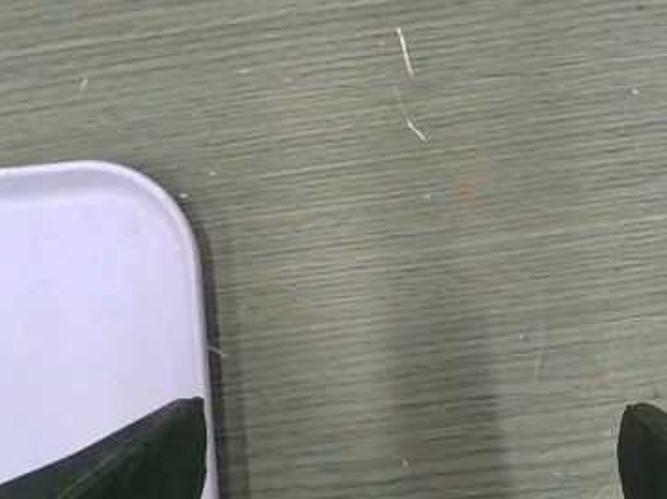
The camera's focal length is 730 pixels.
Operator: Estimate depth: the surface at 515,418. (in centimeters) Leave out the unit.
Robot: 21.8
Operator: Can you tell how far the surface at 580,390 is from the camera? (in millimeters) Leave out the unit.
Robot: 217
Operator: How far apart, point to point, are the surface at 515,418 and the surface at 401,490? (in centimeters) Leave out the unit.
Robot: 4.2
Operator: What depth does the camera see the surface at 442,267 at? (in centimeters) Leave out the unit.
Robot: 23.0
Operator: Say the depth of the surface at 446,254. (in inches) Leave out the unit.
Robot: 9.1
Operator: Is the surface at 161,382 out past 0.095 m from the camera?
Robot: Yep.
